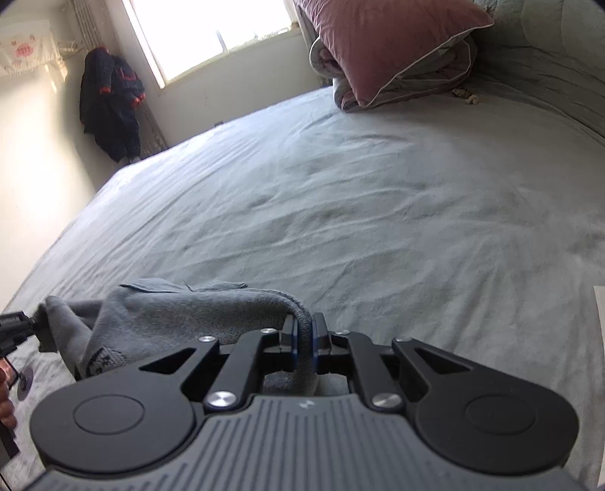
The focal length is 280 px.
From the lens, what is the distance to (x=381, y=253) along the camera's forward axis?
0.270 metres

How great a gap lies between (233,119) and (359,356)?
2434mm

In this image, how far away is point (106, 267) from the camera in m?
0.487

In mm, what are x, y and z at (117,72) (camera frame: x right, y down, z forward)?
(-1550, -1462, 1566)

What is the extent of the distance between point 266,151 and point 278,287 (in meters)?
0.473

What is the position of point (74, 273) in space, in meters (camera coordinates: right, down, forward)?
(-0.597, 0.059, 0.544)

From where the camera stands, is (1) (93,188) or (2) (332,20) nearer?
(2) (332,20)

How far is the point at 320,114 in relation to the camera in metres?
0.796

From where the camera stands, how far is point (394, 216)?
0.307m

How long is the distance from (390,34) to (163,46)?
2350 mm

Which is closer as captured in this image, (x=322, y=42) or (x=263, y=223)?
(x=263, y=223)

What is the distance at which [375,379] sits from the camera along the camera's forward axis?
0.065 m

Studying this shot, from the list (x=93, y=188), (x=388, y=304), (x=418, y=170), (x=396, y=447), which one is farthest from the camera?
(x=93, y=188)

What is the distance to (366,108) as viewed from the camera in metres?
0.689

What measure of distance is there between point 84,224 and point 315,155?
103.9 centimetres

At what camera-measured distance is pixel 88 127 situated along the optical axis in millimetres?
1620

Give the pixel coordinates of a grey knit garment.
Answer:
(159, 313)

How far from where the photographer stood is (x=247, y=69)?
6.186 feet
